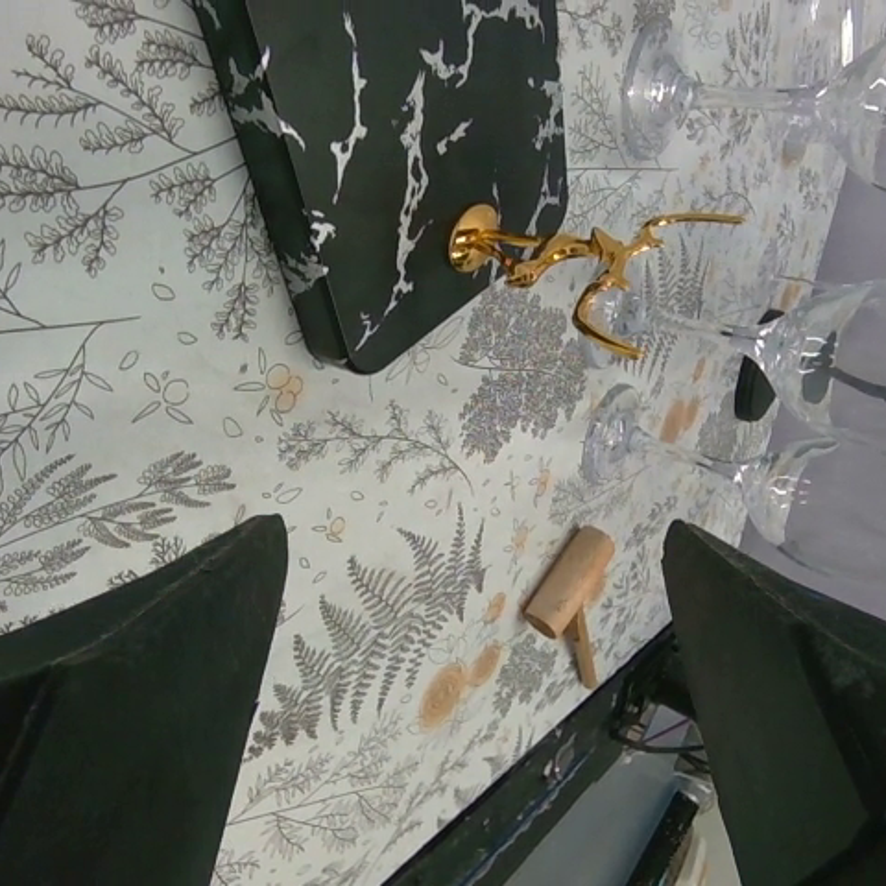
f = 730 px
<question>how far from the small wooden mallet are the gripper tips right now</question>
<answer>About 31.3 centimeters.</answer>
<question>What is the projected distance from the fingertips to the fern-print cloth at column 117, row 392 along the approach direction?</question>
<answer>About 5.5 centimeters.</answer>
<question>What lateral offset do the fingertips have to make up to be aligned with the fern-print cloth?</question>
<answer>Left by 9.8 centimeters.</answer>
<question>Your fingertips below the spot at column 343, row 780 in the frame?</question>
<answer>No.</answer>
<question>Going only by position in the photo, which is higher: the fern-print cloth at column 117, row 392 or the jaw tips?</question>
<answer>The fern-print cloth at column 117, row 392.</answer>
